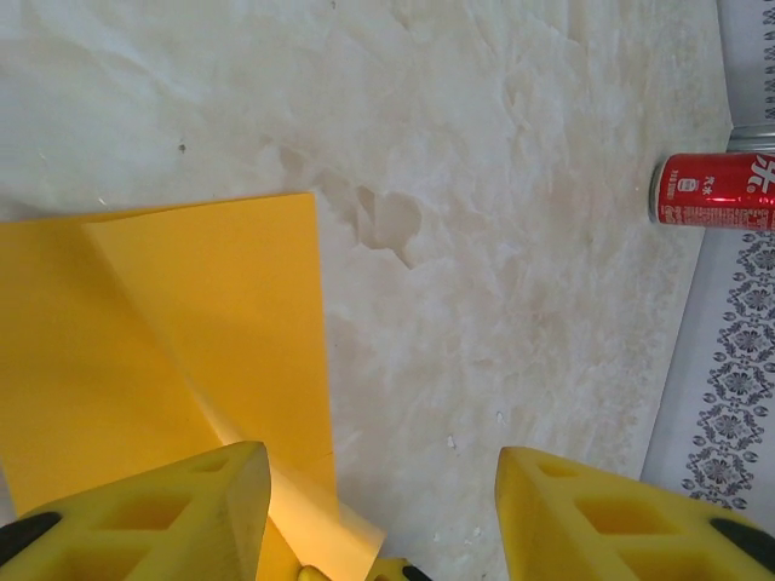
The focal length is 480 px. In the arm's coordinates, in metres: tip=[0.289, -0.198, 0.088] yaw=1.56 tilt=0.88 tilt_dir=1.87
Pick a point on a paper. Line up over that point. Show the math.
Paper: at (162, 333)
Going straight down, the gripper lands at: (194, 372)
Gap right in the image ≈ -0.008 m
Gap up in the image ≈ 0.015 m
Image right, in the arm's axes = (cos(yaw), sin(yaw)) = (cos(1.56), sin(1.56)) = (0.011, 1.000)
Image up, in the arm's axes = (-sin(yaw), cos(yaw)) = (-1.000, 0.011)
Move = gap right × image right + gap up × image up = -0.008 × (0.011, 1.000) + 0.015 × (-1.000, 0.011) = (-0.015, -0.008) m
Target = tip + move = (0.289, -0.198) + (-0.015, -0.008) = (0.274, -0.206) m
Length of the move = √((-0.015)² + (-0.008)²) = 0.017 m
Lined up before moving (within 0.02 m)? 0.017 < 0.02, so yes
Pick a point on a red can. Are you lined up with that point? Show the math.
Red can: at (724, 190)
Going straight down, the gripper lands at: (194, 372)
Gap right in the image ≈ 0.435 m
Gap up in the image ≈ 0.054 m
Image right, in the arm's axes = (cos(yaw), sin(yaw)) = (cos(1.56), sin(1.56)) = (0.011, 1.000)
Image up, in the arm's axes = (-sin(yaw), cos(yaw)) = (-1.000, 0.011)
Move = gap right × image right + gap up × image up = 0.435 × (0.011, 1.000) + 0.054 × (-1.000, 0.011) = (-0.049, 0.436) m
Target = tip + move = (0.289, -0.198) + (-0.049, 0.436) = (0.240, 0.238) m
Length of the move = √((-0.049)² + 0.436²) = 0.439 m
Lined up (within 0.02 m)? 0.439 ≥ 0.02, so no
